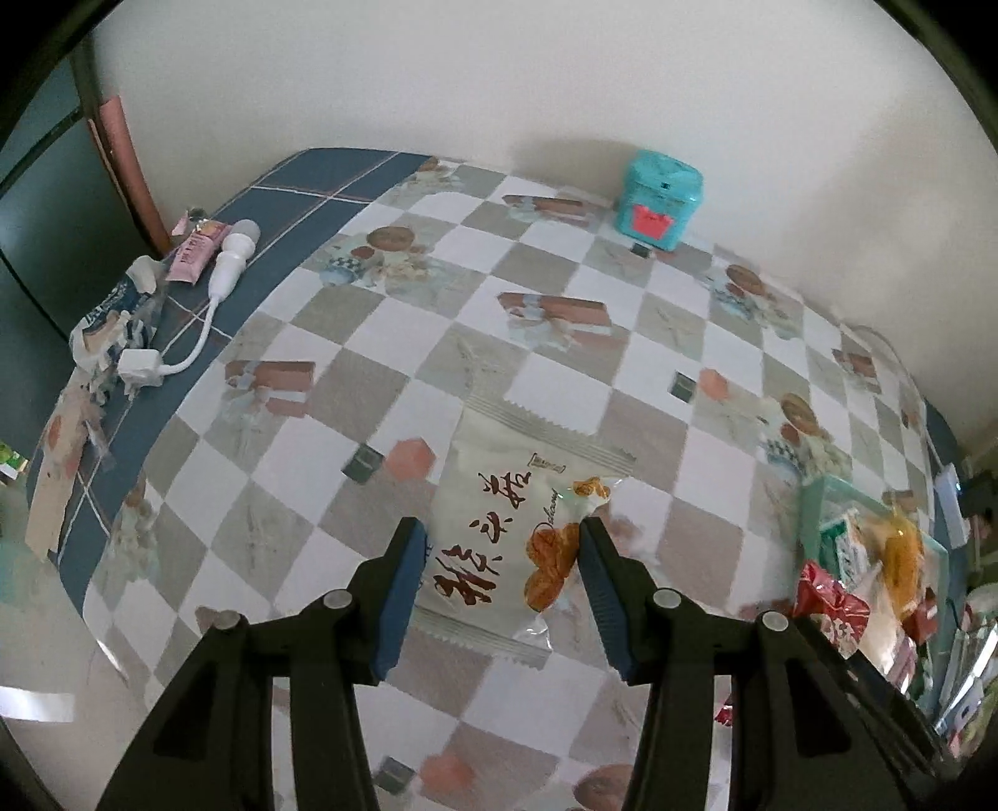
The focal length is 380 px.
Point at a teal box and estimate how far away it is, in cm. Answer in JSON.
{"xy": [663, 189], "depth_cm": 28.7}
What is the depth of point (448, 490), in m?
0.13
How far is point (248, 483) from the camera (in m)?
0.22
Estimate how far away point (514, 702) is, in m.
0.18
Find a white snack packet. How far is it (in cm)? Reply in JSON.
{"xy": [521, 480], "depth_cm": 12.5}
